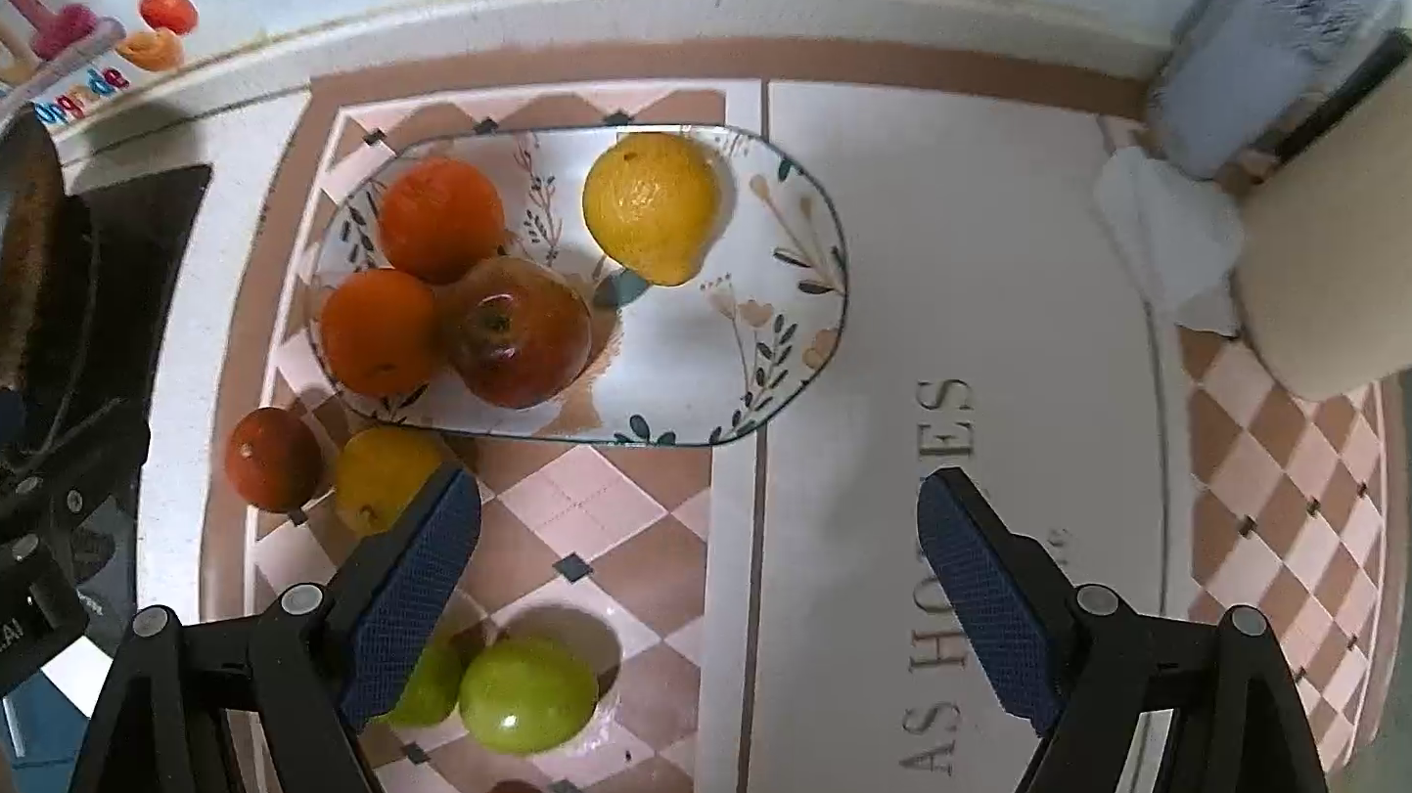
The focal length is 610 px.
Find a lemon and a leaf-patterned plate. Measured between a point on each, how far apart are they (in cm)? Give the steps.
Lemon: pixel (649, 198), depth ≈ 24.7 cm
Leaf-patterned plate: pixel (692, 366), depth ≈ 27.9 cm
Offset across the image ≈ 7.4 cm
Depth offset = 27.9 − 24.7 = 3.2 cm
Total distance = √(offset across the image² + depth offset²) = √(7.4² + 3.2²) = 8.1 cm
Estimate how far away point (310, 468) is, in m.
0.254
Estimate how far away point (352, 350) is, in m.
0.237
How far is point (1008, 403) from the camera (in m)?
0.272
